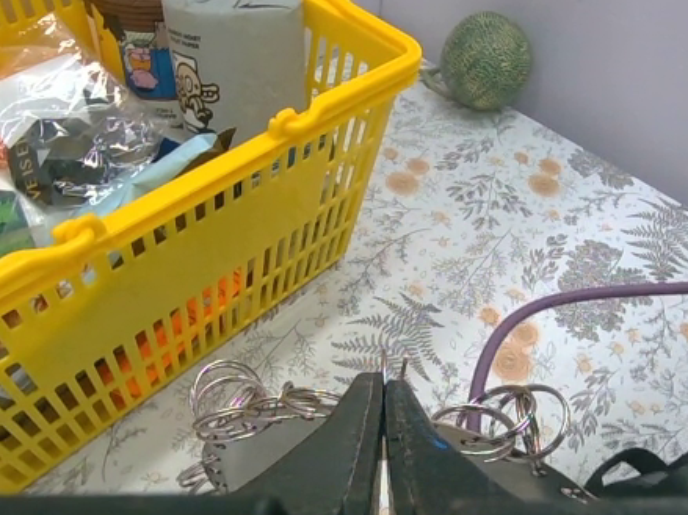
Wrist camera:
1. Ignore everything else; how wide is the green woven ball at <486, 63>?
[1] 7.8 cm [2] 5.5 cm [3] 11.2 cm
3
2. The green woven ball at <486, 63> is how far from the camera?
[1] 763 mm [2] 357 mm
1
